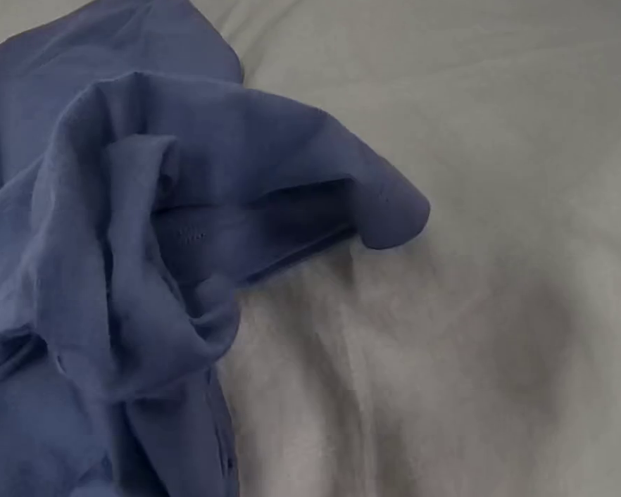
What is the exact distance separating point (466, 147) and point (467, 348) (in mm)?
75

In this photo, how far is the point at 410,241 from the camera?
0.129 metres

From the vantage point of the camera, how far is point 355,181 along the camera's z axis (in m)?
0.119

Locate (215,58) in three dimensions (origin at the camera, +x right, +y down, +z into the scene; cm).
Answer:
(-3.8, -8.9, 17.1)

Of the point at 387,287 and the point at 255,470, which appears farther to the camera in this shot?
the point at 387,287

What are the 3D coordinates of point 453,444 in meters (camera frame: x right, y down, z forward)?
(0.043, 0.051, 0.100)

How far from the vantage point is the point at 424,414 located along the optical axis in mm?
104

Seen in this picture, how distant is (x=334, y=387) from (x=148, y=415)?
52mm

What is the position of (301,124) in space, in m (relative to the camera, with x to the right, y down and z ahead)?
(-0.001, -0.037, 0.119)

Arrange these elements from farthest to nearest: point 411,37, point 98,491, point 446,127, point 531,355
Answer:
point 411,37 → point 446,127 → point 531,355 → point 98,491

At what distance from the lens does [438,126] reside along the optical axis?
15.1 cm

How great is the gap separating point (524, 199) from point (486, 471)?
9.0 centimetres

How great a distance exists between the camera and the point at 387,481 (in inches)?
3.79

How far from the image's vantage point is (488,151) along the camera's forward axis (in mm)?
145

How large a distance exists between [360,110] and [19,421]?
0.547 ft

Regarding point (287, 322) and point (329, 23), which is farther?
point (329, 23)

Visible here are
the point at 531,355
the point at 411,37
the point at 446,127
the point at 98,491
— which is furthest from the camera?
the point at 411,37

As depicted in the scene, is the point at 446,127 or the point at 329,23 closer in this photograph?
the point at 446,127

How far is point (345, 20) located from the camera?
0.607ft

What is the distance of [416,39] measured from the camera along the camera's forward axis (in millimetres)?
177

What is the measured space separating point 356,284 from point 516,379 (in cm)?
5.7

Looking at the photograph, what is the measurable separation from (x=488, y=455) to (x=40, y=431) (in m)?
0.136

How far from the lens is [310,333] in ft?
0.381
